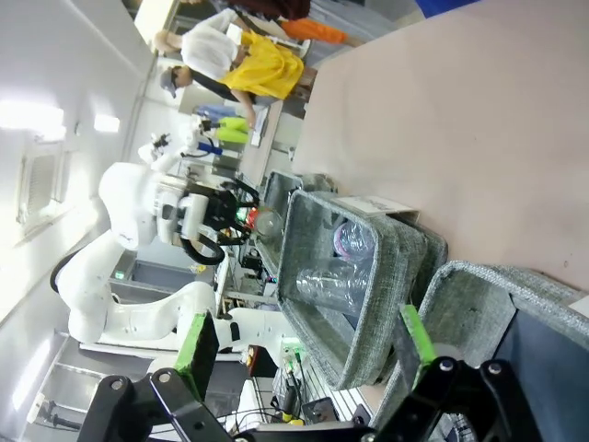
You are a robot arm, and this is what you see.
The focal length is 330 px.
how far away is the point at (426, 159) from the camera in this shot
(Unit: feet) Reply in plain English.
The camera is 1.4 ft from the point at (426, 159).

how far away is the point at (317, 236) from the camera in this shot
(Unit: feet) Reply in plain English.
The camera is 2.1 ft from the point at (317, 236).

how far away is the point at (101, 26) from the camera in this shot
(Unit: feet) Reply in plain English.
The camera is 8.7 ft from the point at (101, 26).

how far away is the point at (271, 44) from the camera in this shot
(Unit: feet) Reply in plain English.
The camera is 7.3 ft from the point at (271, 44).

